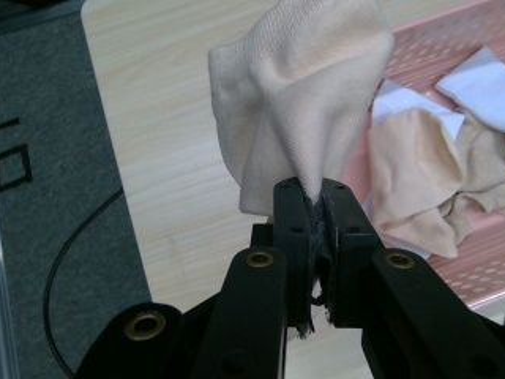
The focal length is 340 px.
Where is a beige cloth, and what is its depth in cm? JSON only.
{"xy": [417, 172], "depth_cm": 27.6}
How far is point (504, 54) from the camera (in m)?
0.344
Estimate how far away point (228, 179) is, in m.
0.329
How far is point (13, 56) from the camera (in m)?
1.045
